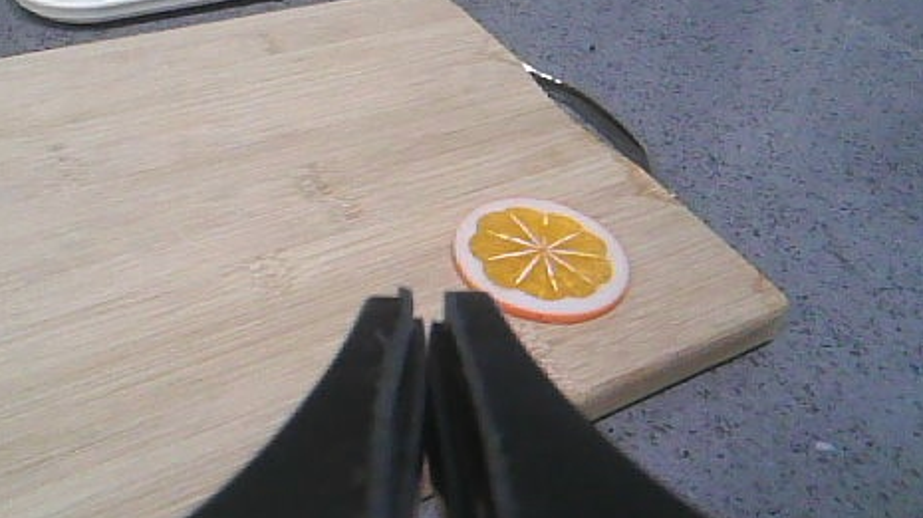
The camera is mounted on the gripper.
Someone wants to drag the orange slice located at x=546, y=260 to the wooden cutting board located at x=82, y=264. Do they drag it right or left in the picture?
Left.

Would a 3.4cm gap between the fingers be too small for the orange slice located at x=546, y=260?
Yes.

